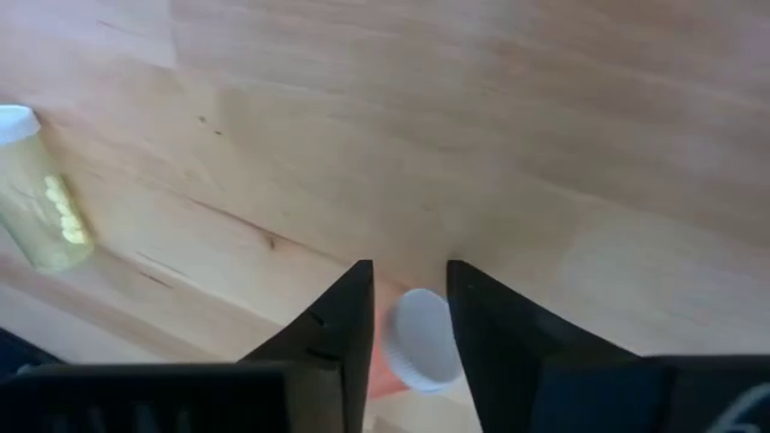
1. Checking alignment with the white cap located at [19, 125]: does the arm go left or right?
Left, judging by the image.
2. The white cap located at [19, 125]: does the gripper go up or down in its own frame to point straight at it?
It's up.
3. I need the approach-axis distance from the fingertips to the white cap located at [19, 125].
About 4.5 centimetres.
